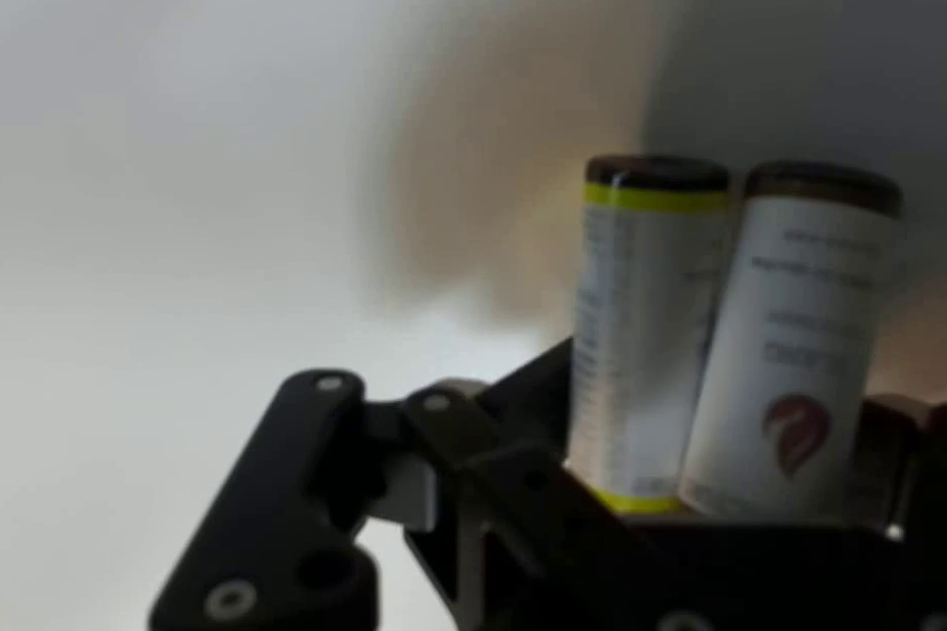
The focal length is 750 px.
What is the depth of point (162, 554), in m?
0.20
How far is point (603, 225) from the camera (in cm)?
12.2
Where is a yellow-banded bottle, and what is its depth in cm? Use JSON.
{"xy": [647, 337], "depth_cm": 12.3}
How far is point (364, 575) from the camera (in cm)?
8.6
